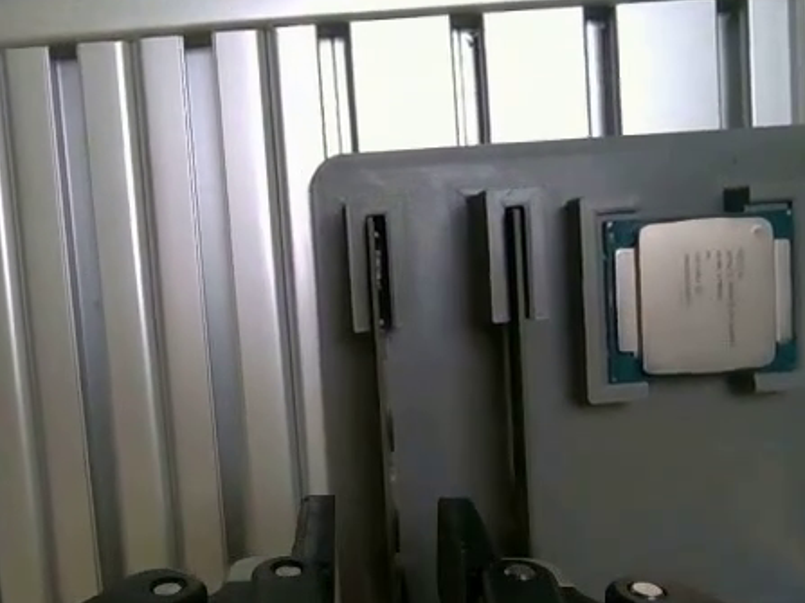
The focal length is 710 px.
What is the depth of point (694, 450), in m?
0.21
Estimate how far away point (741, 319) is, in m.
0.19
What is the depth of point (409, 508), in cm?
21.0
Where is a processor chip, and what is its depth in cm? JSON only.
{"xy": [705, 272], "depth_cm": 19.2}
